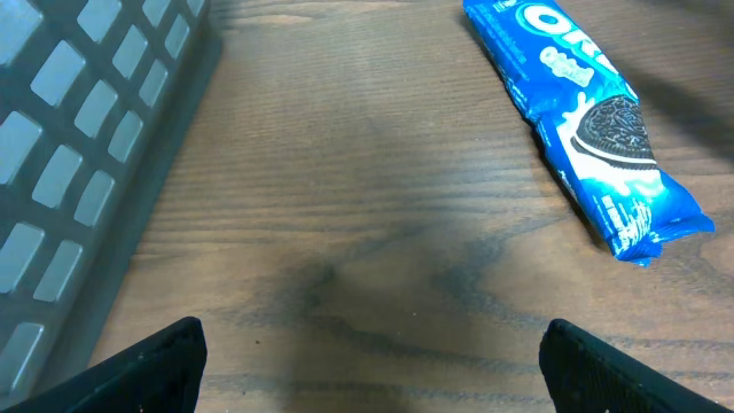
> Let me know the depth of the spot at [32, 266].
14.7 centimetres
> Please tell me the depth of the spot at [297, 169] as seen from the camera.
23.0 centimetres
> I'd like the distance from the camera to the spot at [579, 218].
19.7 centimetres
